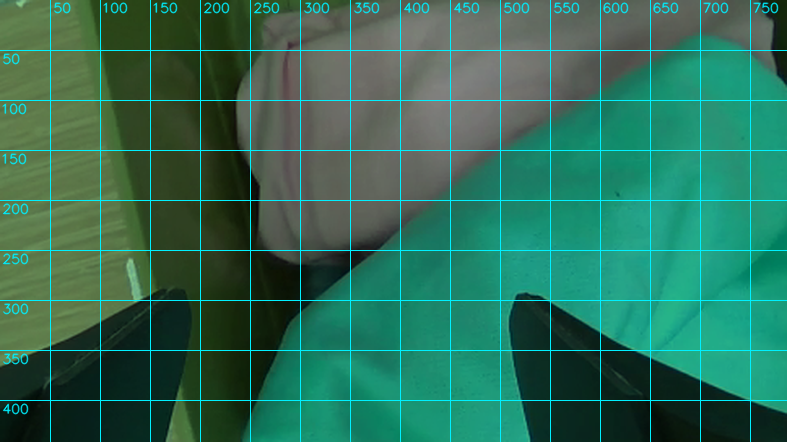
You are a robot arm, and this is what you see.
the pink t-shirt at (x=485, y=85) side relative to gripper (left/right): Right
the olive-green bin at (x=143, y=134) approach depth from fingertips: 90 mm
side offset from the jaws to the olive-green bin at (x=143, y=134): Left by 74 mm
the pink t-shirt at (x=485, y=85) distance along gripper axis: 129 mm
